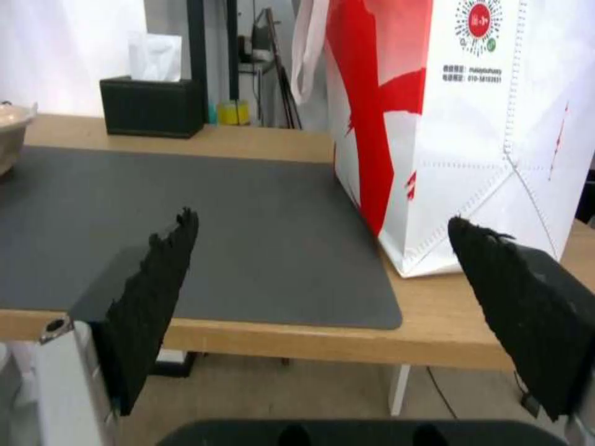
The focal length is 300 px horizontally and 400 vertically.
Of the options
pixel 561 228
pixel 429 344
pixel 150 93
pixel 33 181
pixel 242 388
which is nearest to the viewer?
pixel 429 344

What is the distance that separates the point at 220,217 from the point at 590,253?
0.524 metres

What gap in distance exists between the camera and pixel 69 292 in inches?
11.85

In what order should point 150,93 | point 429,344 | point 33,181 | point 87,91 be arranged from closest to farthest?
1. point 429,344
2. point 33,181
3. point 150,93
4. point 87,91

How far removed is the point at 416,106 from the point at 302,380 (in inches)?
45.82

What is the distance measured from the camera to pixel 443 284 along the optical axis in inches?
12.72

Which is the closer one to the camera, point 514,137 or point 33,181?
point 514,137

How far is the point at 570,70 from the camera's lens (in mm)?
269

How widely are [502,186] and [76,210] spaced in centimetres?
54.0

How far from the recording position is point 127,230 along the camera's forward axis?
39.3 centimetres

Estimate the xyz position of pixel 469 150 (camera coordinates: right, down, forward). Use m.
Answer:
(0.163, -0.053, 0.285)

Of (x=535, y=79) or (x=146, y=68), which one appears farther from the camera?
(x=146, y=68)

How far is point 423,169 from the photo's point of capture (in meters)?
0.287

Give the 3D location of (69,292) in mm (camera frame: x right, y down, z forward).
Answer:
(-236, 53, 301)

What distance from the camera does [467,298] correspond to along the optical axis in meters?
0.308

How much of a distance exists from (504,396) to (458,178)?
133.1cm

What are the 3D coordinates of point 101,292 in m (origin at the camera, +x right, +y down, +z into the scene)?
(-0.053, 0.014, 0.080)

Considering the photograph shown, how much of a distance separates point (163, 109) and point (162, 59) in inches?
4.35

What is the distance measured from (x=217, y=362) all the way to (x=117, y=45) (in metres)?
0.978

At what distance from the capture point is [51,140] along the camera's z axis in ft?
2.101

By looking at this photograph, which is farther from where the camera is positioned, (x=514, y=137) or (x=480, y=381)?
(x=480, y=381)

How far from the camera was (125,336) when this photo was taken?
7.8 centimetres

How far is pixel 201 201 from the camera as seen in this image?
46.3 centimetres
